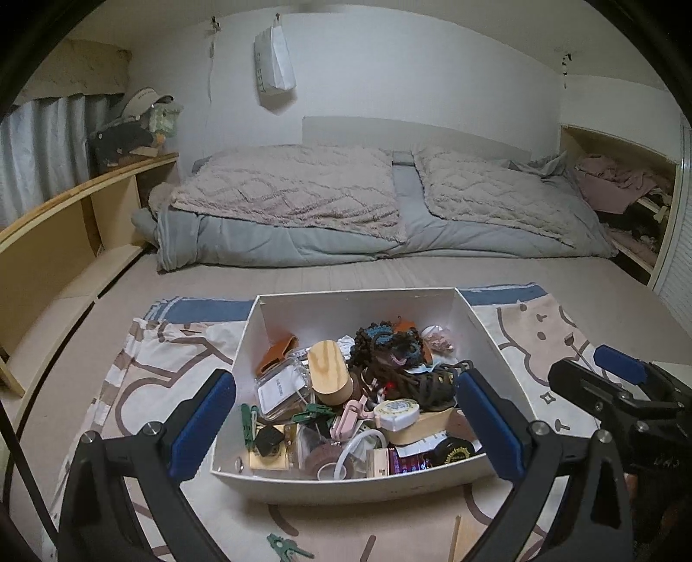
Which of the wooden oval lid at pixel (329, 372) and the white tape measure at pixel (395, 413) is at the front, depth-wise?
white tape measure
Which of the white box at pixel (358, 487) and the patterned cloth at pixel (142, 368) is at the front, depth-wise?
white box
